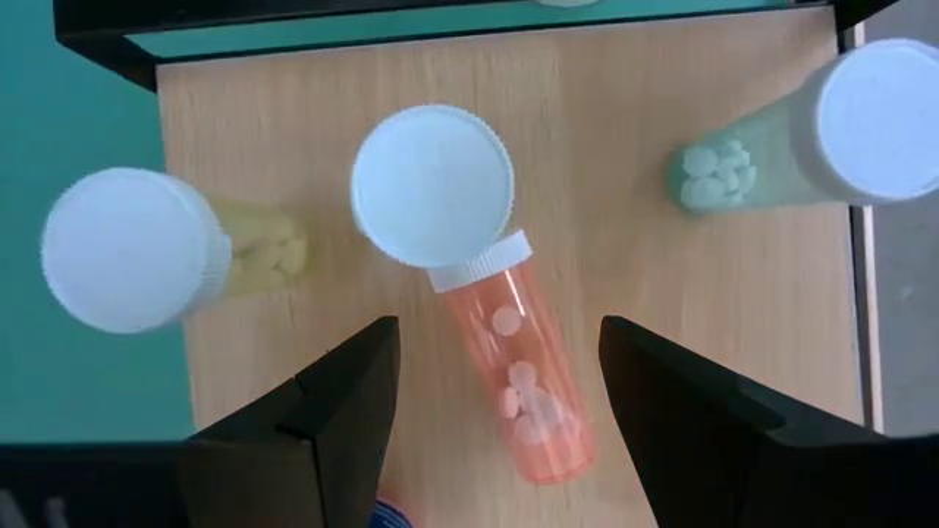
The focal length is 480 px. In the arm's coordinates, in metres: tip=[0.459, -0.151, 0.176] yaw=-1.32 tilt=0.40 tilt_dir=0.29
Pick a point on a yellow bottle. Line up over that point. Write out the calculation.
Yellow bottle: at (140, 251)
Spot straight below the gripper: (503, 331)
Offset right in the picture ≈ -0.061 m
Offset up in the picture ≈ 0.019 m
Picture right, in the arm's axes = (cos(yaw), sin(yaw)) = (cos(-1.32), sin(-1.32)) = (0.248, -0.969)
Picture up, in the arm's axes = (-sin(yaw), cos(yaw)) = (0.969, 0.248)
Move = offset right * picture right + offset up * picture up = -0.061 * (0.248, -0.969) + 0.019 * (0.969, 0.248) = (0.003, 0.064) m
Goal = tip + move = (0.459, -0.151) + (0.003, 0.064) = (0.462, -0.087) m
Length of the move = sqrt(0.003^2 + 0.064^2) = 0.064 m
Lined up before moving (within 0.02 m)? 0.064 >= 0.02, so no
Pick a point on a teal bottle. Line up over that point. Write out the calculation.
Teal bottle: at (822, 140)
Spot straight below the gripper: (503, 331)
Offset right in the picture ≈ 0.048 m
Offset up in the picture ≈ 0.037 m
Picture right, in the arm's axes = (cos(yaw), sin(yaw)) = (cos(-1.32), sin(-1.32)) = (0.248, -0.969)
Picture up, in the arm's axes = (-sin(yaw), cos(yaw)) = (0.969, 0.248)
Move = offset right * picture right + offset up * picture up = 0.048 * (0.248, -0.969) + 0.037 * (0.969, 0.248) = (0.048, -0.037) m
Goal = tip + move = (0.459, -0.151) + (0.048, -0.037) = (0.507, -0.188) m
Length of the move = sqrt(0.048^2 + (-0.037)^2) = 0.061 m
Lined up before moving (within 0.02 m)? 0.061 >= 0.02, so no
